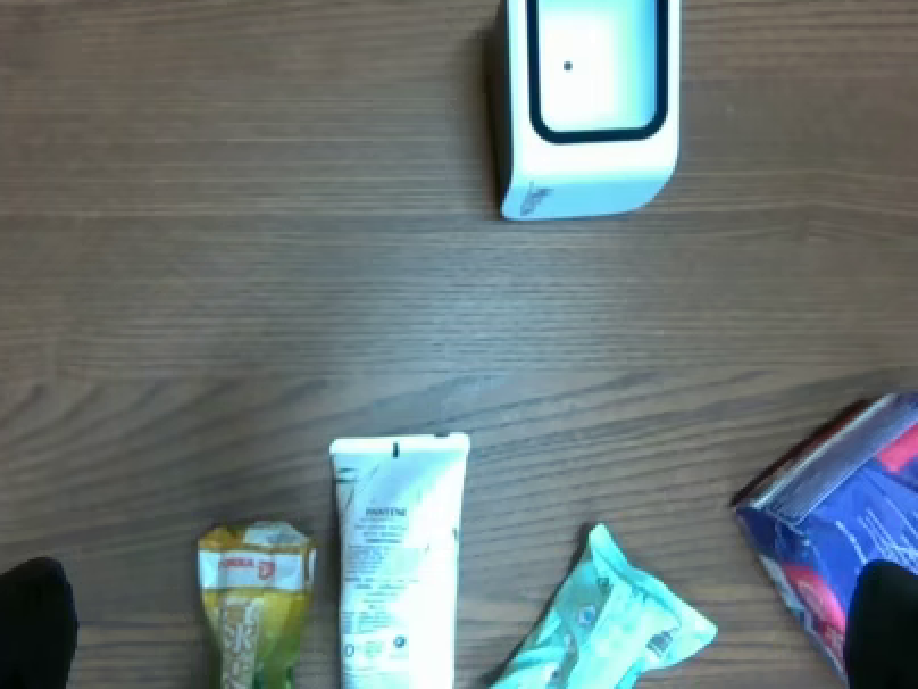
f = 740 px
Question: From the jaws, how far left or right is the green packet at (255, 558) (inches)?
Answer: left: 3.6

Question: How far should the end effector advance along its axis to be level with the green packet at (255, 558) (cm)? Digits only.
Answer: 19.5

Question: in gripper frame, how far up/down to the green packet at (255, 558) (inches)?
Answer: down: 6.8

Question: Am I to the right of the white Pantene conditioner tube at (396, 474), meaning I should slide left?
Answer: Yes

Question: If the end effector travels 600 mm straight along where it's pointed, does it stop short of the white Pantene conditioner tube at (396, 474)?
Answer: No

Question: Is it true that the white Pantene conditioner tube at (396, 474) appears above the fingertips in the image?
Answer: Yes

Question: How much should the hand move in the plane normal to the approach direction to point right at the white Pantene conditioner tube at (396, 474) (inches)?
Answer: left: 1.0 and down: 6.1

